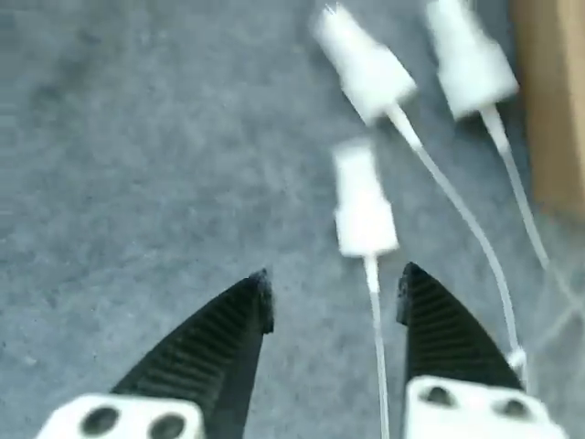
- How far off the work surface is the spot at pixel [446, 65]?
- ~0.017 m
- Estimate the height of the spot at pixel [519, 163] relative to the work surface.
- ~0.000 m
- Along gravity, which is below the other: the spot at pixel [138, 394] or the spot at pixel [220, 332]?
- the spot at pixel [220, 332]
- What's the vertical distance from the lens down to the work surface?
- ~0.171 m
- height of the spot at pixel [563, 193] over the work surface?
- ~0.036 m
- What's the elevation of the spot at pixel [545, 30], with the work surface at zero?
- ~0.036 m
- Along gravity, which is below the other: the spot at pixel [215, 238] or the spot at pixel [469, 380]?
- the spot at pixel [215, 238]
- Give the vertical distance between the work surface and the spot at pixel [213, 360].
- ~0.089 m
